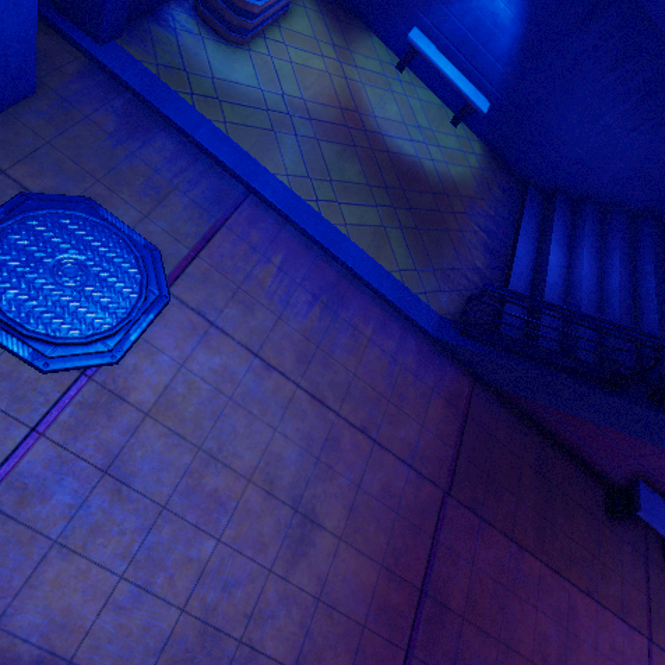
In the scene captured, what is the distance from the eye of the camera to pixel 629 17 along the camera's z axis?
8.75m

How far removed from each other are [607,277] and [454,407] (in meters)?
5.23

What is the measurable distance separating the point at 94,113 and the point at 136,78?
2.96 feet

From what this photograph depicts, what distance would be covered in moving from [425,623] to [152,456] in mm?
4078

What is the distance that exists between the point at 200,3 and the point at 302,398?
6.69m

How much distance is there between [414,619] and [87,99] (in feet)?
26.4

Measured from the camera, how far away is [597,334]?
29.7 ft

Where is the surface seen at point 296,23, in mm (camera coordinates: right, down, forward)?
(-740, -6268, 8922)

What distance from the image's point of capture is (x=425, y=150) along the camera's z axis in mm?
9812

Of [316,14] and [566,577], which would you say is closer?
[566,577]

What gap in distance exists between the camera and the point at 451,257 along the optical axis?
29.2 ft

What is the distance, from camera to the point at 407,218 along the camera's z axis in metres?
8.56

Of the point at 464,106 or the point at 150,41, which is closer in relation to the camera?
the point at 150,41

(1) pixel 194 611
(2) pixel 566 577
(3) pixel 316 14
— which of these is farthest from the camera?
(3) pixel 316 14

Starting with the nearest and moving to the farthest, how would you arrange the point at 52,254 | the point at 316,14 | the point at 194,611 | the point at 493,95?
1. the point at 194,611
2. the point at 52,254
3. the point at 316,14
4. the point at 493,95

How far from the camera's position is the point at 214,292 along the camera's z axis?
231 inches

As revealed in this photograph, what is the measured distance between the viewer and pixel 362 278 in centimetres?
733

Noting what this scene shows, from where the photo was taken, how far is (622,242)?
1054 cm

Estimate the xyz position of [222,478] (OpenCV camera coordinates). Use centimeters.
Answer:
(-126, 166, 508)

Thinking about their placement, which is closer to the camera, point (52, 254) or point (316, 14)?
point (52, 254)

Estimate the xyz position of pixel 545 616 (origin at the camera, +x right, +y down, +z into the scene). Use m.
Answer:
(3.21, 4.31, 7.00)

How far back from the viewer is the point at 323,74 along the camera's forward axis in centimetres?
878

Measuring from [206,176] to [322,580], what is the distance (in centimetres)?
560
